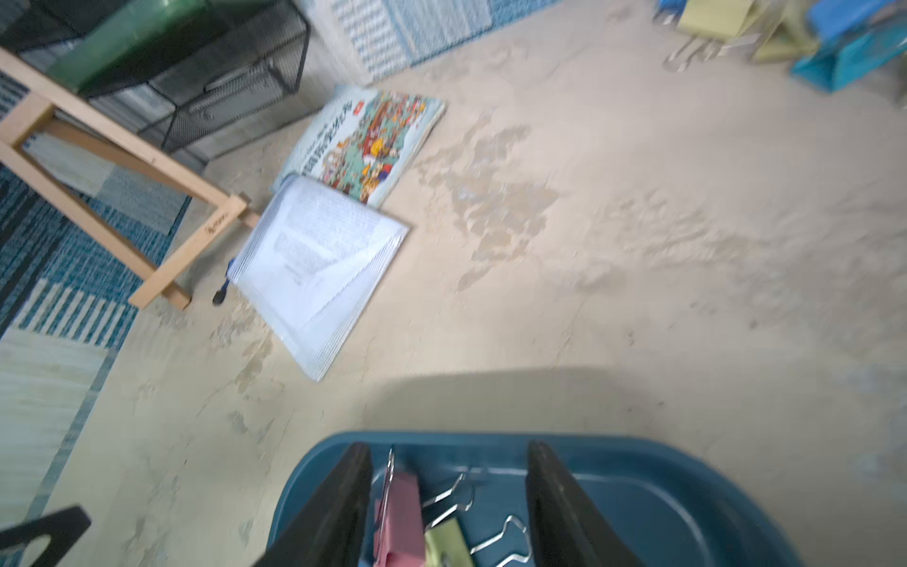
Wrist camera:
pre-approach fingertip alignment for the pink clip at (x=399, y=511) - left: 3.1 cm and down: 11.6 cm
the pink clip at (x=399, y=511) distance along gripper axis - 5.2 cm
